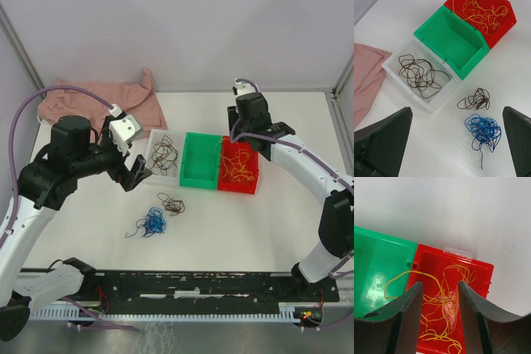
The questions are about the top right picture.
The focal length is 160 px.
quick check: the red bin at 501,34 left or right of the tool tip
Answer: Right.
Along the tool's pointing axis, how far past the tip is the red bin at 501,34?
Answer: Roughly 33.3 cm.
